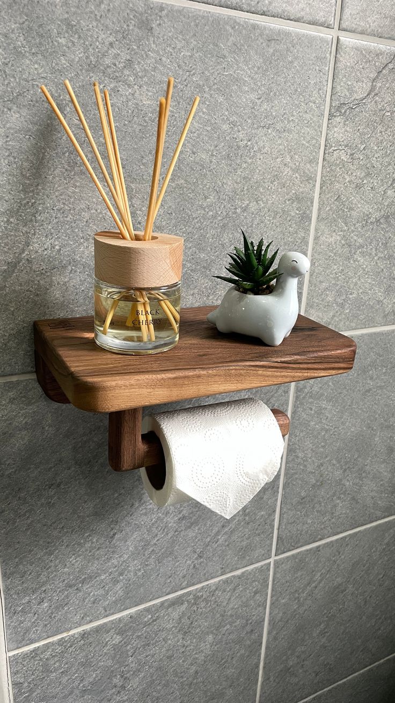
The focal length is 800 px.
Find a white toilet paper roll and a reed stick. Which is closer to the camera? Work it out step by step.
White toilet paper roll: at (215, 454), depth ≈ 57.8 cm
Reed stick: at (97, 153), depth ≈ 51.3 cm
Compare the depths: 51.3 < 57.8
Closer: reed stick
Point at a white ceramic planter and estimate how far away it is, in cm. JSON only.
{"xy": [264, 307], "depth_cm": 56.2}
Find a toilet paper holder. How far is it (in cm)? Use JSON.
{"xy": [174, 374], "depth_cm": 51.0}
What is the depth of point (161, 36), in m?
0.549
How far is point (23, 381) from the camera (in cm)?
58.0
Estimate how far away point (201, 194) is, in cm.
60.3
